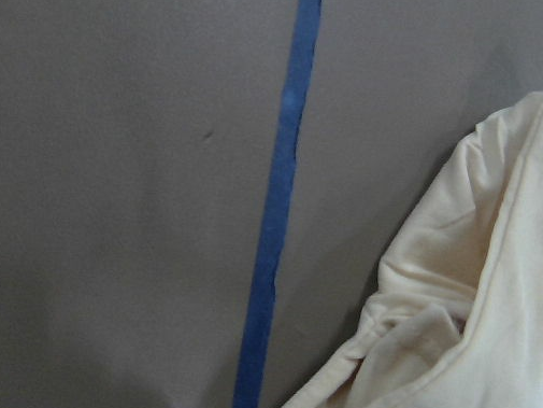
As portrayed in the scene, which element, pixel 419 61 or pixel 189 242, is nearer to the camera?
pixel 189 242

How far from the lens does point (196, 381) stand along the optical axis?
156 mm

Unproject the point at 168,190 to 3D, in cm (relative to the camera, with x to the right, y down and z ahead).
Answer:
(-3.1, -0.4, 15.0)

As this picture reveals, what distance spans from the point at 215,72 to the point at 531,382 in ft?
0.452

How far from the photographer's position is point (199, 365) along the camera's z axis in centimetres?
15.7

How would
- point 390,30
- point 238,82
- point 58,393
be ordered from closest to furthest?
point 58,393 → point 238,82 → point 390,30

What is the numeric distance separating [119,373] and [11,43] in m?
0.094

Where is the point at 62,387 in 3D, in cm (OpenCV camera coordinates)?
(-5.7, 5.0, 13.8)

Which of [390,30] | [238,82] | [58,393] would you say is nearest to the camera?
[58,393]

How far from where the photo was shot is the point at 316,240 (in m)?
0.177

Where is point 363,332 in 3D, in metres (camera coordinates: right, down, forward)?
(0.032, 0.044, 0.172)

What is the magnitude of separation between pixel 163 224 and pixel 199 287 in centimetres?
2.3

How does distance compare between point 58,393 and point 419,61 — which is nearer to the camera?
point 58,393

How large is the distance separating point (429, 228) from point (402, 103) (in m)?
0.050

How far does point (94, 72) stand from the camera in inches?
5.47

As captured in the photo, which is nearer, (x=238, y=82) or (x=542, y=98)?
(x=238, y=82)

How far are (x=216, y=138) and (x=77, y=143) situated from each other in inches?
1.60

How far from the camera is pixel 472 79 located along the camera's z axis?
21.2 centimetres

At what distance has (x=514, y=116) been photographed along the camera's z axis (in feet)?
0.675

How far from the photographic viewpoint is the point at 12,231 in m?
0.131

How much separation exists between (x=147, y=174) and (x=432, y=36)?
5.06 inches

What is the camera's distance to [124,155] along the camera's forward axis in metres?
0.144

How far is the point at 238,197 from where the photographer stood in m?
0.161
